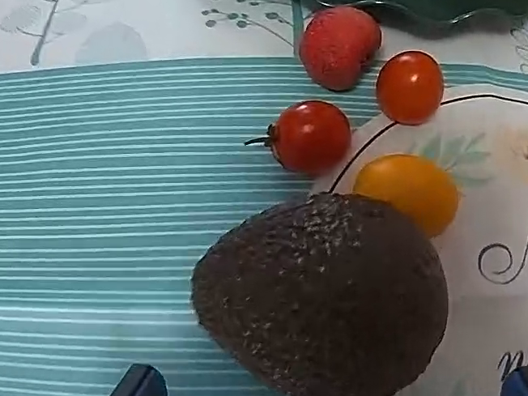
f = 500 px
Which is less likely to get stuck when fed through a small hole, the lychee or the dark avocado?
the lychee
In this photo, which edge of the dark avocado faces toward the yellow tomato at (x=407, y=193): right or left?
right
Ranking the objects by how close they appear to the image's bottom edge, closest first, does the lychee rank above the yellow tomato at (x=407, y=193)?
no
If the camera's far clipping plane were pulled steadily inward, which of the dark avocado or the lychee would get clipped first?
the lychee
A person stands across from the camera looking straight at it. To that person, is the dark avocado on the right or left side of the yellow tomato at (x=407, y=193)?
right
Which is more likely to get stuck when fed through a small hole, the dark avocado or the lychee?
the dark avocado
